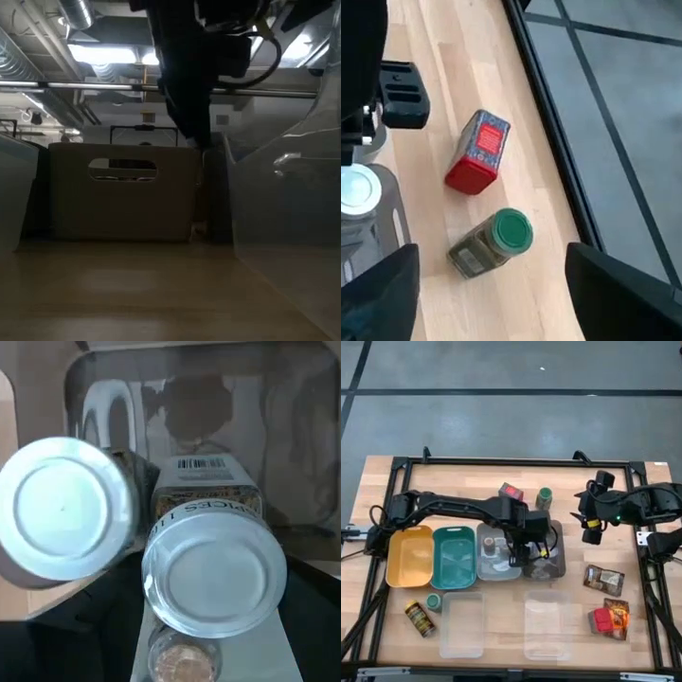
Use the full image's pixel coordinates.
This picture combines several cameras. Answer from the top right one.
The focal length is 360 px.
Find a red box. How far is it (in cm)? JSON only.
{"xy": [477, 149], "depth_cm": 40.8}
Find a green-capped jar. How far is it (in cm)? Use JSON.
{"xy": [487, 245], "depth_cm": 34.3}
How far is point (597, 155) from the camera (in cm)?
183.2
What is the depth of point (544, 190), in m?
0.511
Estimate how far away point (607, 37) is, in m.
2.275
